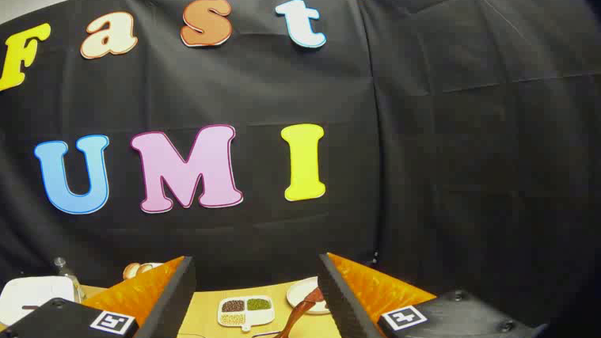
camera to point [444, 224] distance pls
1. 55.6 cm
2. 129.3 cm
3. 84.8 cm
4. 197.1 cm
3.
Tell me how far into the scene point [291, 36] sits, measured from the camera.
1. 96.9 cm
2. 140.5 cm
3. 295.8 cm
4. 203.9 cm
1.
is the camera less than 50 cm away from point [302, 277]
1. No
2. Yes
1.
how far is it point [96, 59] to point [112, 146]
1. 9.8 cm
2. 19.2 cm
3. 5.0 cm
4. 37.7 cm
4.
